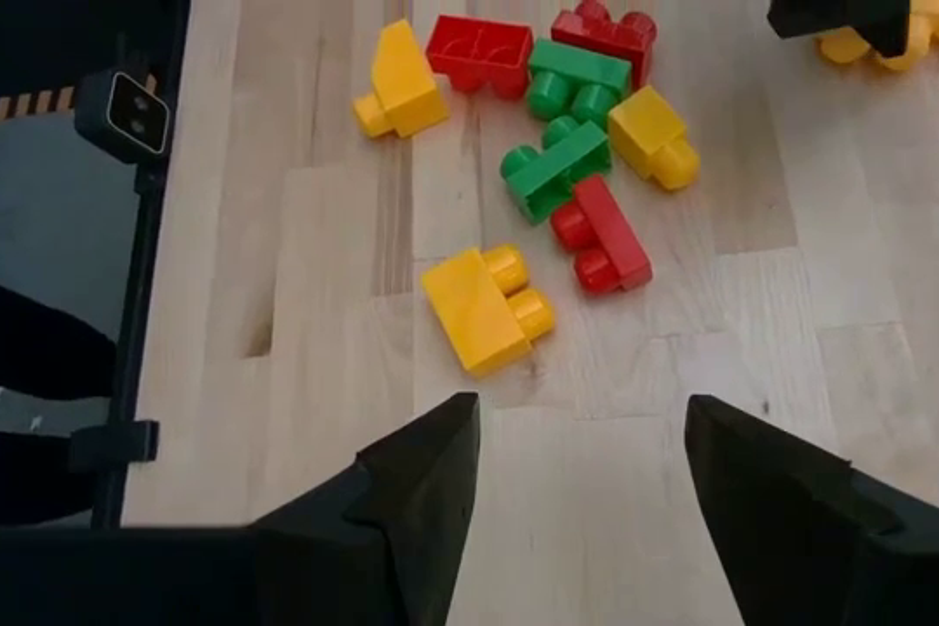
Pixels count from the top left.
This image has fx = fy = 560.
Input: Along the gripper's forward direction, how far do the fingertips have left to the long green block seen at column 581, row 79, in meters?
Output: 0.278 m
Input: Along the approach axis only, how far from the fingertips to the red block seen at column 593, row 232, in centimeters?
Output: 22.1 cm
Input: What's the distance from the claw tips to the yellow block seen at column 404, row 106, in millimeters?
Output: 308 mm
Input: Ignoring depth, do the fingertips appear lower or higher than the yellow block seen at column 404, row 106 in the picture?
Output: lower
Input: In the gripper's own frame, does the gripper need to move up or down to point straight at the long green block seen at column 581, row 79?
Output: up
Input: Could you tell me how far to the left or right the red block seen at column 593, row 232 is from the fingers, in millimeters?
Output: 21 mm right
